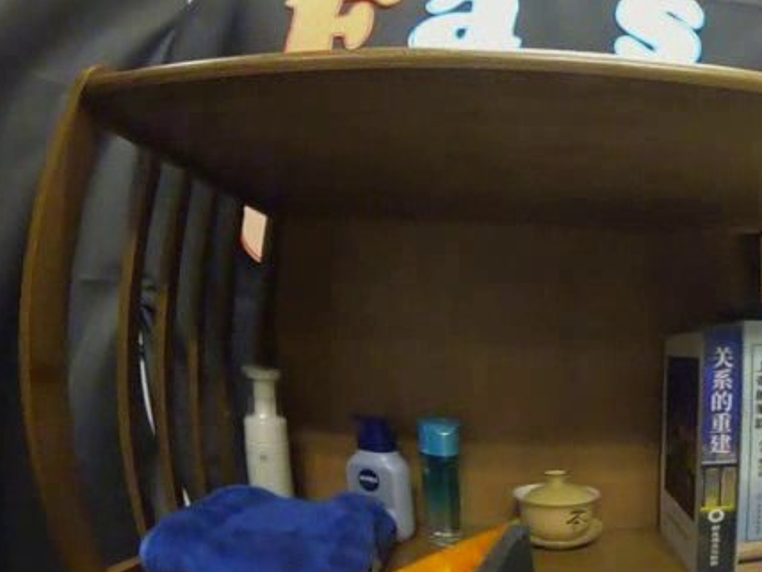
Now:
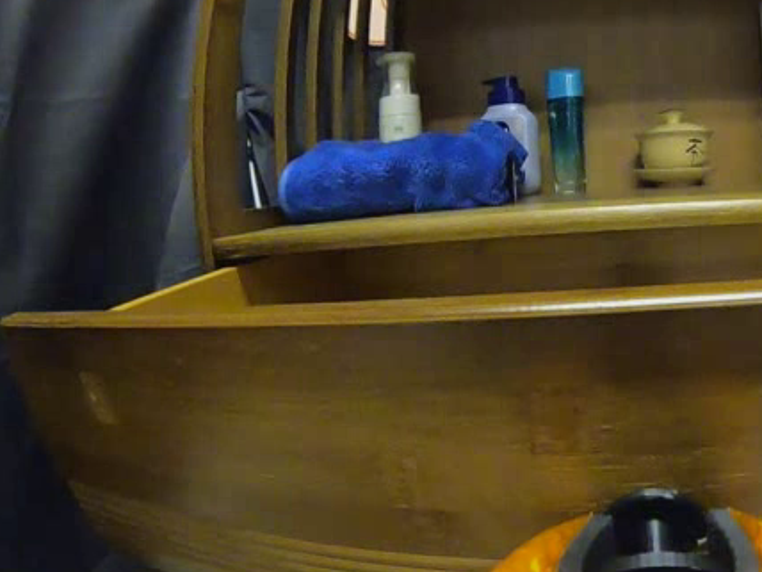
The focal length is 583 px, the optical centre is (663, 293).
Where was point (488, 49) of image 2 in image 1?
[365, 343]
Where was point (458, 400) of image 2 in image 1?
out of view
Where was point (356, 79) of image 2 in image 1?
[218, 393]
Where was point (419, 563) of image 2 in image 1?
out of view
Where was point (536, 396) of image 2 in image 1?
out of view
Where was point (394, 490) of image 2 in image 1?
out of view
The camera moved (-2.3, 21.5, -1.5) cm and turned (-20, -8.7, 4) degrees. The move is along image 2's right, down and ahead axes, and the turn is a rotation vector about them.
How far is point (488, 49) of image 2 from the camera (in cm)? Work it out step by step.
Match in image 1: (365, 343)
Lens distortion: too large to triangulate
Depth ≈ 59.0 cm
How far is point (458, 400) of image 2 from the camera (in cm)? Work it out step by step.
Match in image 1: out of view, so can't triangulate
Depth ≈ 13.7 cm
